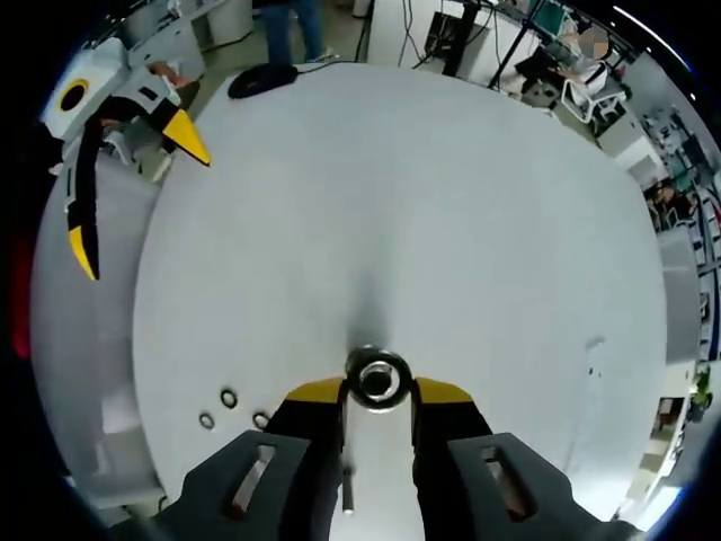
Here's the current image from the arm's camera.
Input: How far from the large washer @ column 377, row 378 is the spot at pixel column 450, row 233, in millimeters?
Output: 161
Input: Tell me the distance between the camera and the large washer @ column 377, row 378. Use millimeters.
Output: 122
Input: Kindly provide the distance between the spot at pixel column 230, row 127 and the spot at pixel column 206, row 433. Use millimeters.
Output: 372
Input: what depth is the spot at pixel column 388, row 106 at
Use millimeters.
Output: 264
